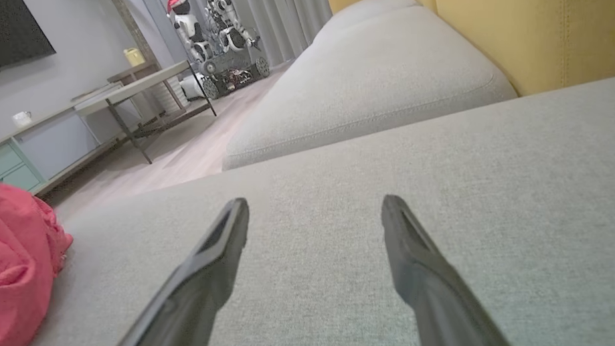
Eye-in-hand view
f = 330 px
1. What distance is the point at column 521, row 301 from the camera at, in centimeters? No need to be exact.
Looks like 15 centimeters.
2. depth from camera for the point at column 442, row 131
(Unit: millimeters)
334 millimeters or so.
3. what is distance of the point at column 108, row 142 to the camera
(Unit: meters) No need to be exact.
2.51 meters.
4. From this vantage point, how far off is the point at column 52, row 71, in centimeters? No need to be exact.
Estimated at 254 centimeters.
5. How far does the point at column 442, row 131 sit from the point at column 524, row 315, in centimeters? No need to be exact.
22 centimeters
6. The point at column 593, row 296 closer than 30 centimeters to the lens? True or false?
True.
